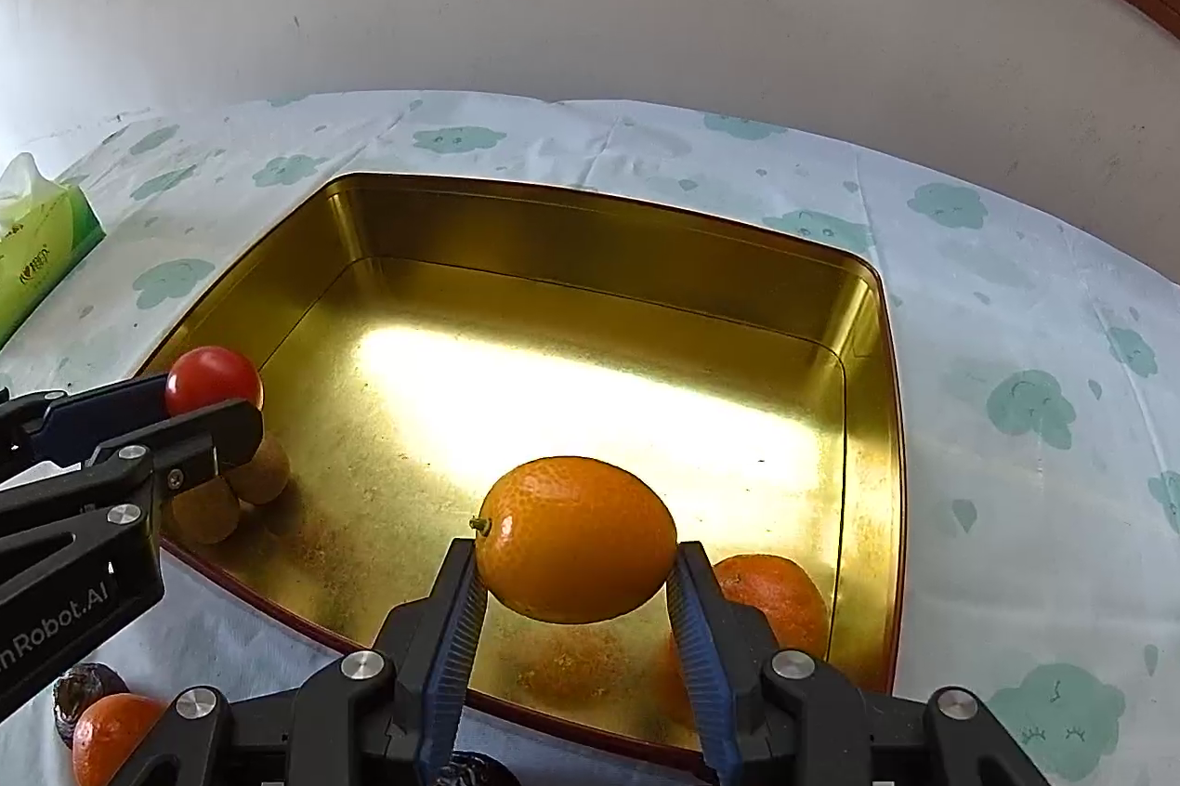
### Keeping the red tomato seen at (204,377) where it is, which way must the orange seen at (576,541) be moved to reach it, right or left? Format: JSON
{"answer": "left"}

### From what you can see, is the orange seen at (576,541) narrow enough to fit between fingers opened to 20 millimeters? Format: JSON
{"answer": false}

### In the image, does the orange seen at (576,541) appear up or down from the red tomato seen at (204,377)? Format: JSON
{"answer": "down"}

